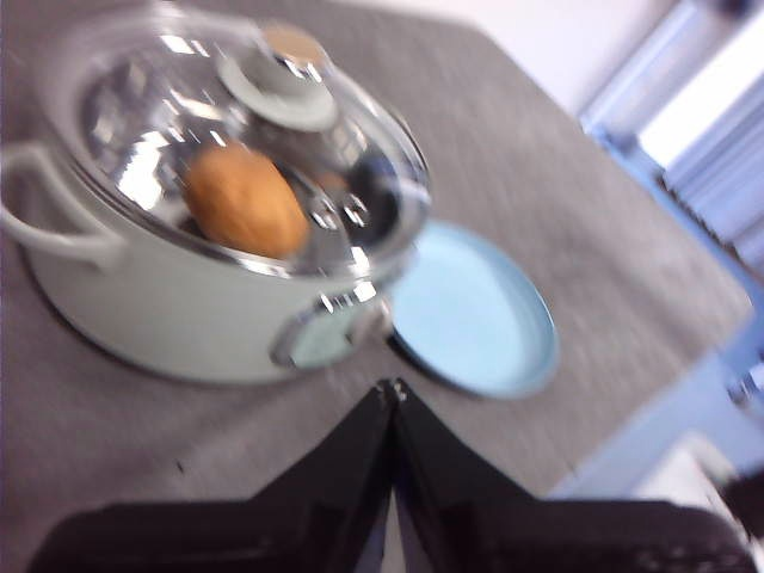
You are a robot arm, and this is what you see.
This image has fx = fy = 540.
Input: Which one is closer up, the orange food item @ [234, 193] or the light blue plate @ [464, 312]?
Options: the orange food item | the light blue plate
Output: the orange food item
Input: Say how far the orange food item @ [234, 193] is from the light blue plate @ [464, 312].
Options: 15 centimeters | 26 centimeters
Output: 26 centimeters
